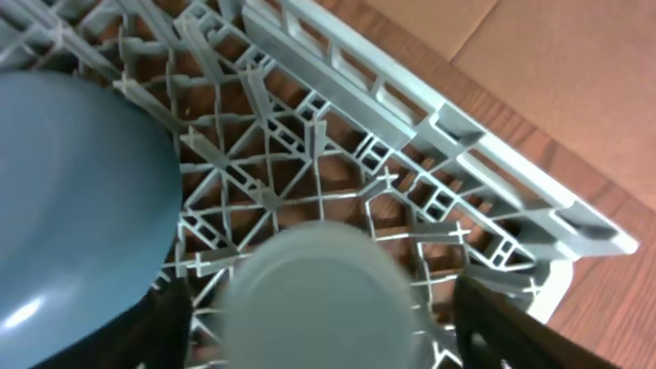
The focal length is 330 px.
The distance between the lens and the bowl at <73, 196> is 0.164 metres.
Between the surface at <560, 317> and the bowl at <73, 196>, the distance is 0.363 metres.
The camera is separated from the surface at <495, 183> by 0.231 metres.
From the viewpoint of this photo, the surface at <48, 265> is 0.149 metres away.
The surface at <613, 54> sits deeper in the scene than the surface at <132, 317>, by 0.166 metres.
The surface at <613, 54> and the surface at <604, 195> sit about 0.127 metres from each other.
